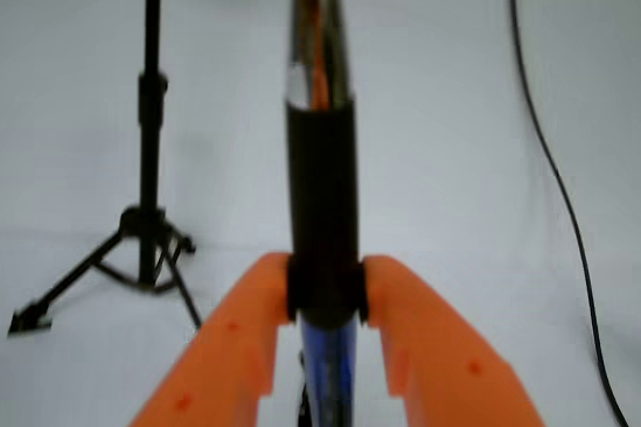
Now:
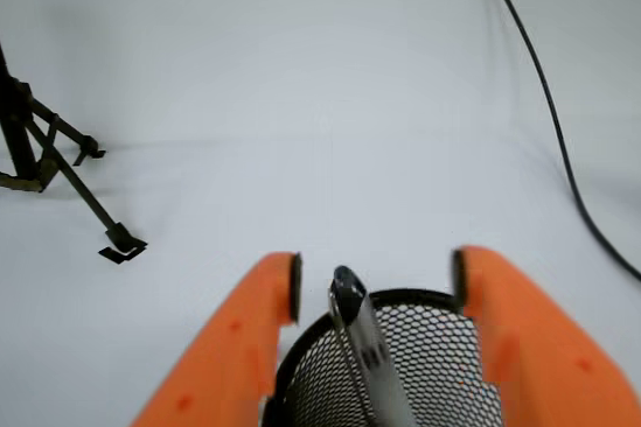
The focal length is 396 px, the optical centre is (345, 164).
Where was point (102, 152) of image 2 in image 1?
[194, 247]
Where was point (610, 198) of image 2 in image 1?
[628, 361]
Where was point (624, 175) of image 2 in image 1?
out of view
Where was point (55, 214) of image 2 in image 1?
[159, 309]
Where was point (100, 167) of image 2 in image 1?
[194, 265]
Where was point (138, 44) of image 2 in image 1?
[241, 169]
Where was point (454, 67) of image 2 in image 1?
[497, 208]
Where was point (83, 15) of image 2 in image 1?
[206, 146]
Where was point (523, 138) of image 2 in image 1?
[554, 279]
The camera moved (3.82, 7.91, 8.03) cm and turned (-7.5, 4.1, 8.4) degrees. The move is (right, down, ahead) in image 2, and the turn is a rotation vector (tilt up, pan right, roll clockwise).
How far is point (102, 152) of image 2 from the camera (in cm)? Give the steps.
Same point in image 1: (194, 247)
Lens distortion: small
Corrected for the turn = (194, 247) rotated by (7.5, -4.1, -8.4) degrees = (175, 219)
Shift in x = 175 - 102 = 73 px
Pixels from centre = 175 - 345 = -170 px
Depth = (focal length × move right - pixels from centre × move ahead) / shift = (396 × 3.82 - (-170) × 8.03) / 73 = (1512.72 - (-1365.1)) / 73 = 2877.82 / 73 = 39.4 cm
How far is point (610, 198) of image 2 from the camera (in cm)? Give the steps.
Same point in image 1: (628, 361)
Lens distortion: small
Corrected for the turn = (628, 361) rotated by (7.5, -4.1, -8.4) degrees = (595, 256)
Shift in y = 256 - 198 = 58 px
Pixels from centre = 256 - 164 = 92 px
Depth = (focal length × move down - pixels from centre × move ahead) / shift = (396 × 7.91 - 92 × 8.03) / 58 = (3132.36 - 738.76) / 58 = 2393.6 / 58 = 41.3 cm
